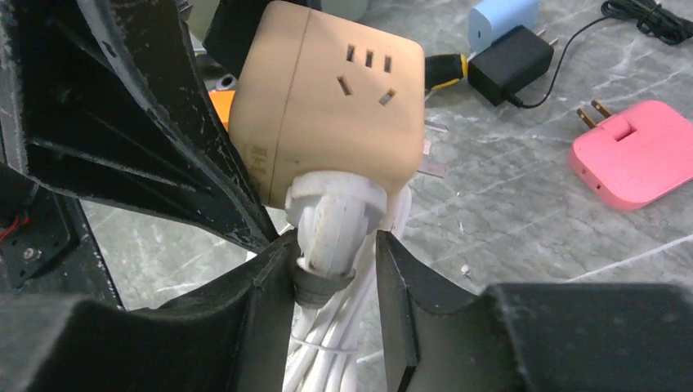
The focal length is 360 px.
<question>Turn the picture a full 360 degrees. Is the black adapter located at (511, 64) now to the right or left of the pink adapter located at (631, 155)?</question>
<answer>left</answer>
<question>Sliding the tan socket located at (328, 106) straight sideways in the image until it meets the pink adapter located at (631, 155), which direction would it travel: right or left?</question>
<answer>right</answer>
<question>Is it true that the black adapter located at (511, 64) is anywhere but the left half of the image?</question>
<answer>yes</answer>
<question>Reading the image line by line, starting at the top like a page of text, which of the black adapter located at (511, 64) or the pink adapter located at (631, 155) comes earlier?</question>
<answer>the black adapter</answer>
